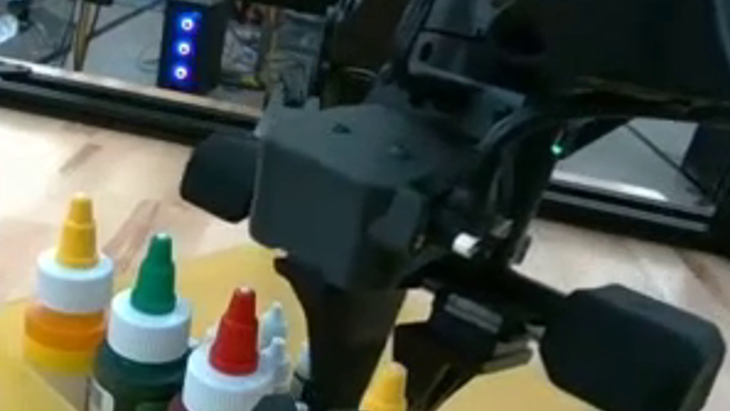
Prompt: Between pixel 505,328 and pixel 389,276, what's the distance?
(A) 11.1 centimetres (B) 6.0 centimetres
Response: B

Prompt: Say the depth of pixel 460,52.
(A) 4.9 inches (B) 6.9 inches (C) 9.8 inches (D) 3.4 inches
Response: C

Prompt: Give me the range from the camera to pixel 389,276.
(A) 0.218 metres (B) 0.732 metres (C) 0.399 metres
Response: A

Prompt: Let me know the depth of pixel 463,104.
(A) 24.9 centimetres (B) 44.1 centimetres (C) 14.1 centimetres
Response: A

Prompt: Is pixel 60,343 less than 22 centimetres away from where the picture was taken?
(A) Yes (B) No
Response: B

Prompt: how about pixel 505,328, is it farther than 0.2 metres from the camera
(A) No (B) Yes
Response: B

